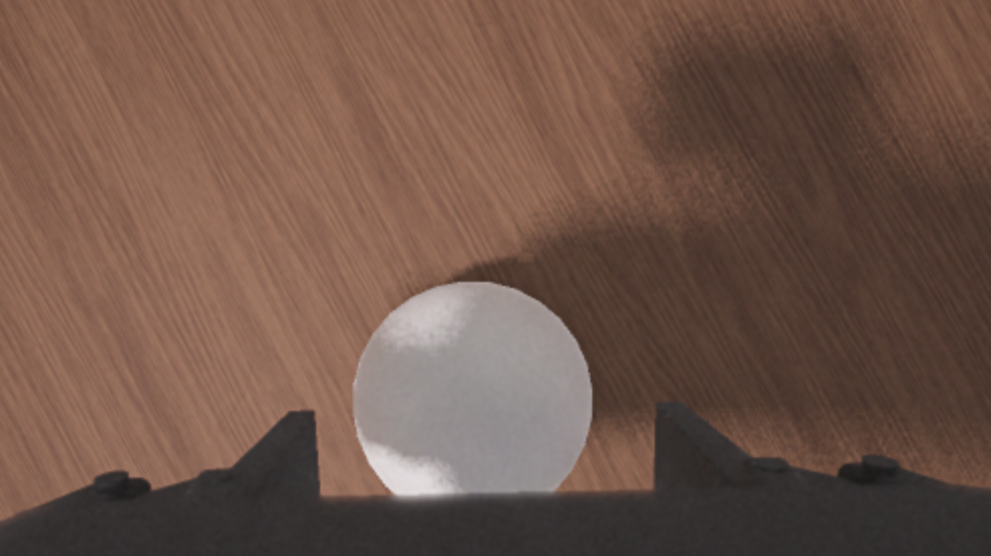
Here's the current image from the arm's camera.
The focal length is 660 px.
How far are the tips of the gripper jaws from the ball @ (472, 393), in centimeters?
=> Distance is 2.3 cm.
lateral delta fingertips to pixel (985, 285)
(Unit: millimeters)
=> 167 mm right.
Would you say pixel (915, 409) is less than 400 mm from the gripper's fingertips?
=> yes
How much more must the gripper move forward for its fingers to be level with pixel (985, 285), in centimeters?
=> Close to 9.1 cm.
